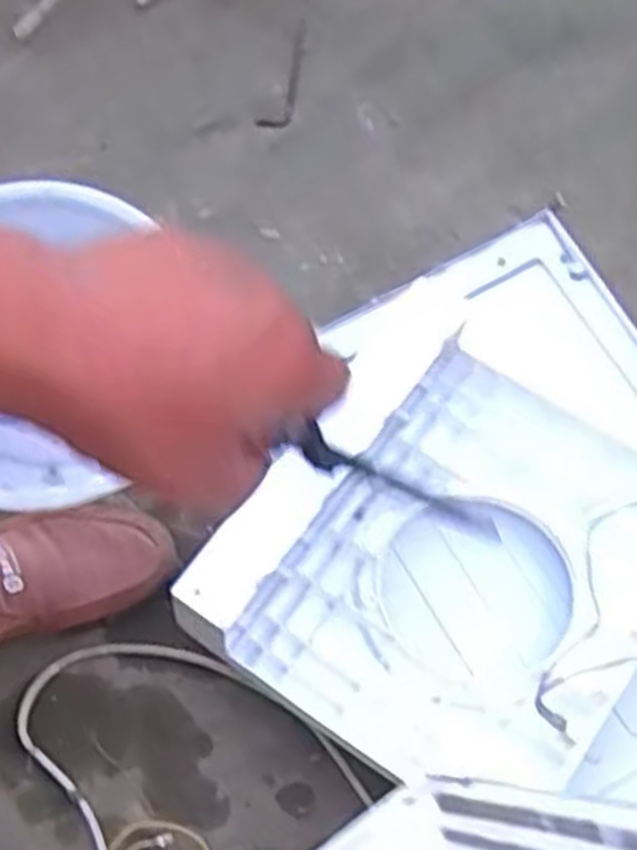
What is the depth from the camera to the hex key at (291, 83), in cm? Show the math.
Edges: (306, 24), (260, 128)
Actual size across the line of sight ≈ 10.0 cm
Apparent size = √((306 − 260)² + (128 − 24)²) = 114 px
Focal length ≈ 990 px
Distance = focal length × actual size ÷ apparent size = 990 × 10.0 ÷ 114 = 86.8 cm
